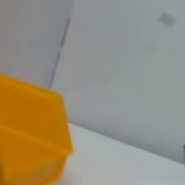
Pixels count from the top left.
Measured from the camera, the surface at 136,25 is 33.2 inches away.
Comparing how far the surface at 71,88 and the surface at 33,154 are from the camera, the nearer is the surface at 33,154.
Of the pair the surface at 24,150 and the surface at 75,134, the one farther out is the surface at 75,134.
